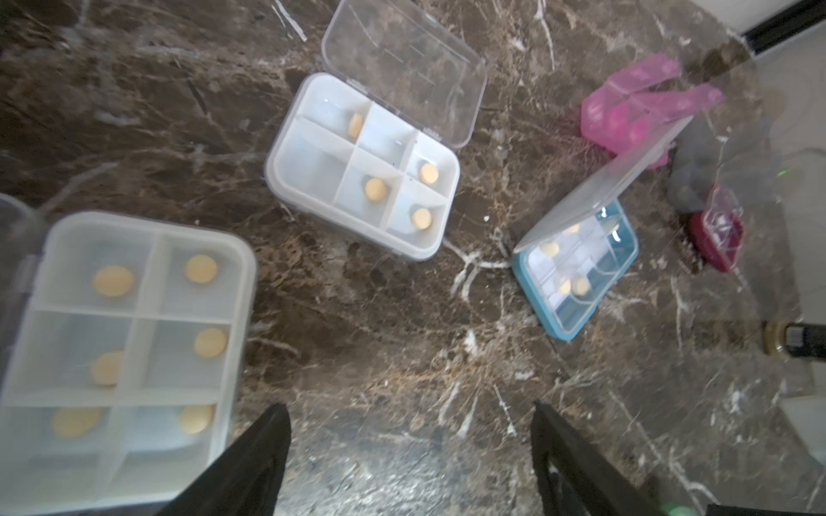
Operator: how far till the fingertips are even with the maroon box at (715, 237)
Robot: 198 millimeters.
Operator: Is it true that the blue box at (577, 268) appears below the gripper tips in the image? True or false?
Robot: False.
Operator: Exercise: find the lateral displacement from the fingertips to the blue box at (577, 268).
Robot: For the blue box at (577, 268): 125 millimeters right.
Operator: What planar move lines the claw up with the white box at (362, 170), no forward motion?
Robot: 25 millimeters left and 58 millimeters up to line up with the white box at (362, 170).
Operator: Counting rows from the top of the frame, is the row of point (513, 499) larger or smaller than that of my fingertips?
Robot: The row number is larger for point (513, 499).
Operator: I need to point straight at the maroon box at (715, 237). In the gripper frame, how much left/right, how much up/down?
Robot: In the tool frame, pointing the fingers straight at the maroon box at (715, 237) calls for a shift of 300 millimeters right and 22 millimeters down.
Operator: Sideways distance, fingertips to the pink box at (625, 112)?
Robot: Best guess: 183 millimeters right.
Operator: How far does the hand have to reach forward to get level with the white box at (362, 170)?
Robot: Around 95 millimeters forward.
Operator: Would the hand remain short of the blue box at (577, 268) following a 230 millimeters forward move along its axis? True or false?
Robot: False.
